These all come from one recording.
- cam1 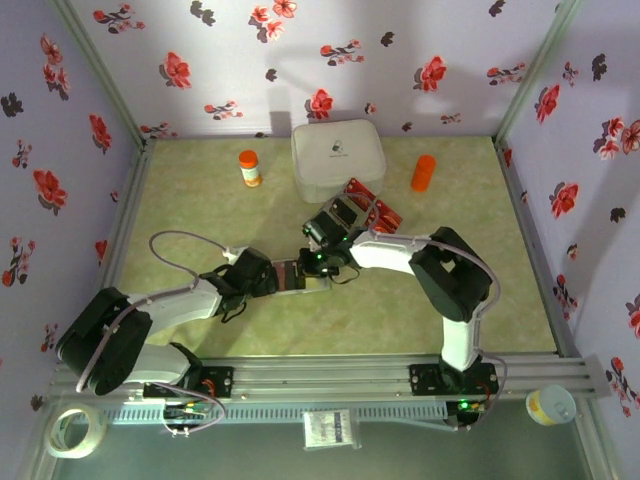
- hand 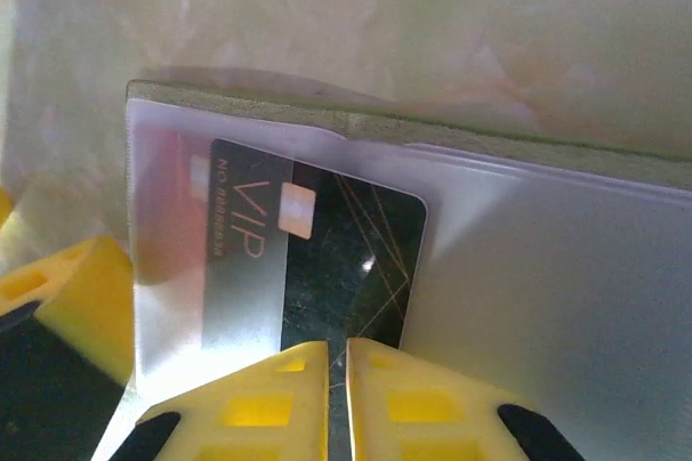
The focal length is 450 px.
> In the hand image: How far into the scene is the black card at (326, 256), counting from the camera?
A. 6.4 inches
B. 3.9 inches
B
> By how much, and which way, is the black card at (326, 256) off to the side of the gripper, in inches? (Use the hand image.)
Left: 0.1 inches
